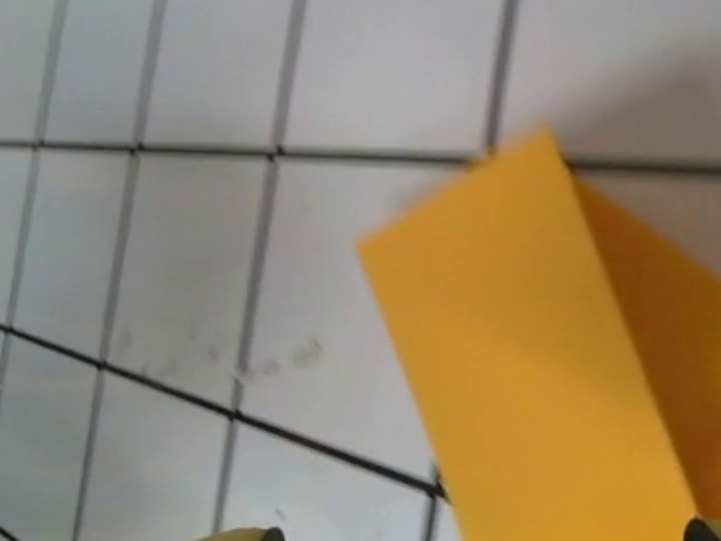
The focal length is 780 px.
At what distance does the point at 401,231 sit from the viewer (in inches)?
7.95

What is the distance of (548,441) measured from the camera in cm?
18.4

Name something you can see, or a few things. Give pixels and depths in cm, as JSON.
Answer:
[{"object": "folded paper", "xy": [548, 368], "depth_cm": 17.6}]

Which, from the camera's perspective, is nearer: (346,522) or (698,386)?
(698,386)

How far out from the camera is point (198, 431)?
31.9 centimetres

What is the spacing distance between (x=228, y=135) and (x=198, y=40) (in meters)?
0.052

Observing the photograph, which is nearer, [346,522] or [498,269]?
[498,269]

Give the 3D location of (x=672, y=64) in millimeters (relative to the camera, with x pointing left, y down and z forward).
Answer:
(-81, -54, 193)

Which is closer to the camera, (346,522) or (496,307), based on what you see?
(496,307)

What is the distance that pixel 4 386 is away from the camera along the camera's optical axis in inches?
17.43

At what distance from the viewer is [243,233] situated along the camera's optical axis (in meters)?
0.312

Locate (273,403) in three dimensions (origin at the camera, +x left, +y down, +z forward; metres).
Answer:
(0.031, 0.048, 0.289)

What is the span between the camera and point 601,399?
6.63 inches

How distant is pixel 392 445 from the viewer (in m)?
0.248

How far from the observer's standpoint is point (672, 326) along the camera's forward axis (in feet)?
0.609

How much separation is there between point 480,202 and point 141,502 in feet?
0.765

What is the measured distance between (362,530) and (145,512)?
0.414ft

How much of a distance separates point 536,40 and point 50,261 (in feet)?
0.965
